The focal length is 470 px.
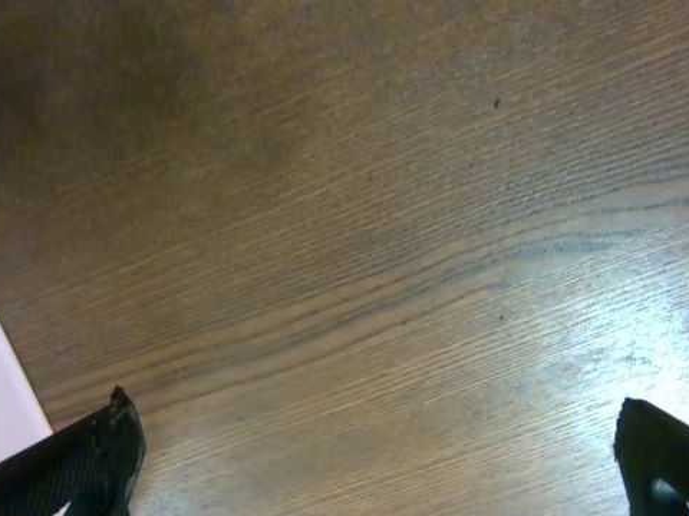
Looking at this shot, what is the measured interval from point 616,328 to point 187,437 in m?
0.203

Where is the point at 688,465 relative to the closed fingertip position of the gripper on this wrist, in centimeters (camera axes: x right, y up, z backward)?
(5.0, 0.2, 2.4)

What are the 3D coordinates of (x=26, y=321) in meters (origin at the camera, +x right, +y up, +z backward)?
(-0.139, -0.028, -0.209)

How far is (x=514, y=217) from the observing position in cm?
19.0

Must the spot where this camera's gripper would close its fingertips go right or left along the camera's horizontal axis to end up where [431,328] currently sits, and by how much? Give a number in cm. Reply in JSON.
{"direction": "right", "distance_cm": 3.4}

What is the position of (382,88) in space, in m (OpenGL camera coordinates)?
(0.015, 0.066, -0.180)

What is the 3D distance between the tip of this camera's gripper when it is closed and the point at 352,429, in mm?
131

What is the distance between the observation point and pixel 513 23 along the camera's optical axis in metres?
0.173

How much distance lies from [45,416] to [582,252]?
25.3 centimetres

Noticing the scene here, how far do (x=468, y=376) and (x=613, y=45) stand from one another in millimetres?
149

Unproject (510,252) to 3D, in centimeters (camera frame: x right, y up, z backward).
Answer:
(7.1, 0.2, -19.4)

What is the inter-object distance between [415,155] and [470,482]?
158 mm

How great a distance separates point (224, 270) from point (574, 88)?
0.160 m

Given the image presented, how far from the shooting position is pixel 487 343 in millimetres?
205

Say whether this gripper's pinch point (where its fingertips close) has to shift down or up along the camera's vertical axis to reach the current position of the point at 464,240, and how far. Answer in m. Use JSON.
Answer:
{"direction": "up", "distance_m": 0.042}

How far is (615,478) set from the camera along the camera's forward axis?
0.722 feet

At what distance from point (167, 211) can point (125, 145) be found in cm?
3.0

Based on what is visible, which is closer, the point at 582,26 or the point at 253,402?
the point at 582,26

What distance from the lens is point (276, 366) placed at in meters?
0.211

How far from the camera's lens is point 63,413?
0.723ft

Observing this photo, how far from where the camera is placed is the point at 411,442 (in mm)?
218

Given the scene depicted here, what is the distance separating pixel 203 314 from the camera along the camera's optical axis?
0.206m

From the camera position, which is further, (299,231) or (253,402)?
(253,402)

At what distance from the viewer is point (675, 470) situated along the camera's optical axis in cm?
7.4
